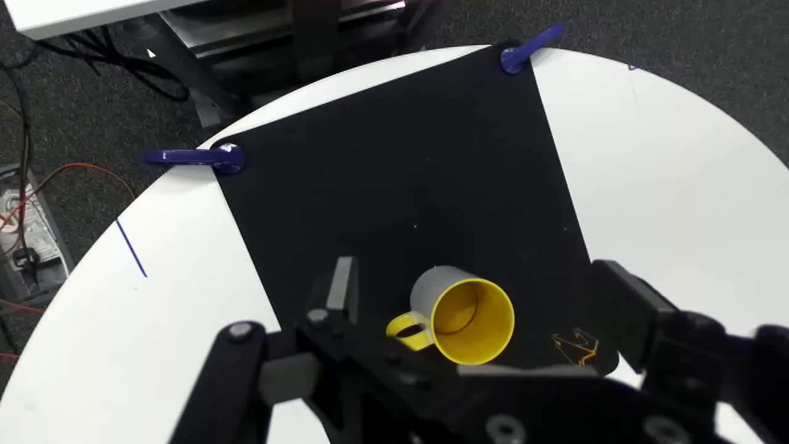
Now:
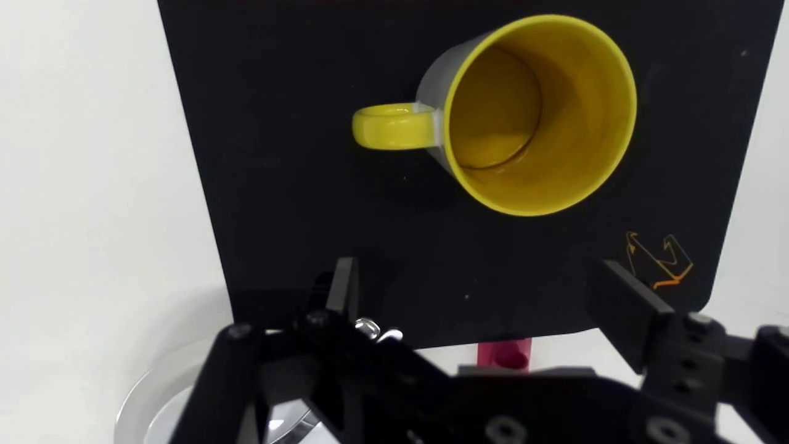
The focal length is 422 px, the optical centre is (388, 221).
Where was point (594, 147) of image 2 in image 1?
[502, 319]
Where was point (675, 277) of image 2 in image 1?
[592, 351]
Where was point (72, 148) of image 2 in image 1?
hidden
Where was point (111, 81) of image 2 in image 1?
hidden
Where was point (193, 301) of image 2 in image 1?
out of view
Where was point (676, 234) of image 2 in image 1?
[579, 327]
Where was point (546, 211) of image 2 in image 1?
[491, 358]
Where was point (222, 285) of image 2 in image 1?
out of view
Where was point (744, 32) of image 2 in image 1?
[559, 220]
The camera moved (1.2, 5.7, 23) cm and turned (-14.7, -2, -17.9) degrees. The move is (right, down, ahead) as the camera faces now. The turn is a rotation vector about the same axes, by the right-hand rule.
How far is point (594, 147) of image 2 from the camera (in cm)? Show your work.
Match in image 1: (502, 319)
Lens distortion: small
Without the rotation = (502, 319) rotated by (14.7, 2, 17.9) degrees = (495, 243)
Disparity in x = 495 - 594 = -99 px
Pixels from centre = 495 - 388 = 107 px
Depth = (focal length · move right - pixels from centre · move ahead) / disparity = (422 · 1.2 - 107 · 23) / (-99) = (506.4 - 2461) / (-99) = -1954.6 / (-99) = 19.7 cm
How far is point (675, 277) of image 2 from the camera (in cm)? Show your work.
Match in image 1: (592, 351)
Lens distortion: small
Without the rotation = (592, 351) rotated by (14.7, 2, 17.9) degrees = (566, 297)
Disparity in x = 566 - 675 = -109 px
Pixels from centre = 566 - 388 = 178 px
Depth = (focal length · move right - pixels from centre · move ahead) / disparity = (422 · 1.2 - 178 · 23) / (-109) = (506.4 - 4094) / (-109) = -3587.6 / (-109) = 32.9 cm
